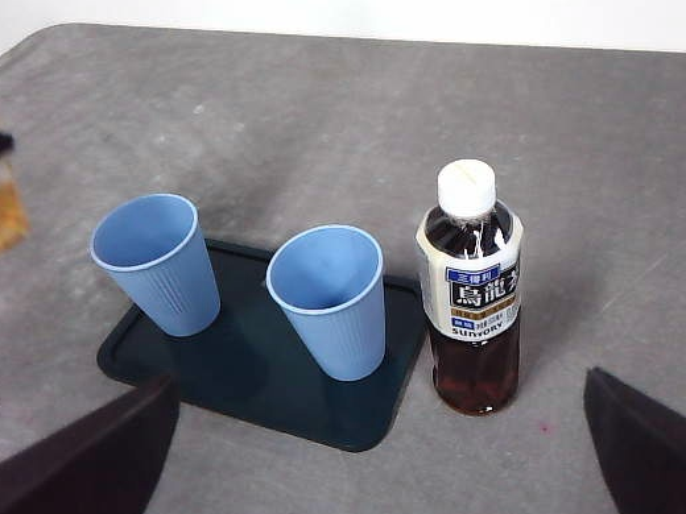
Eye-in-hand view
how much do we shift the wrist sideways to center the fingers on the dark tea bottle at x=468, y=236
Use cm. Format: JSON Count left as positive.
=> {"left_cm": -4.7}
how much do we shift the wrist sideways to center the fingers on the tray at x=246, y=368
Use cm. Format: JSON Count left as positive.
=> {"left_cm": 11.2}
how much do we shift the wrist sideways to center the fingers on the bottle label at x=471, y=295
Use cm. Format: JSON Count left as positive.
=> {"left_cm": -5.1}
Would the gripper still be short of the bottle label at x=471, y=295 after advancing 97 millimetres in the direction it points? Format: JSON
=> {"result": true}
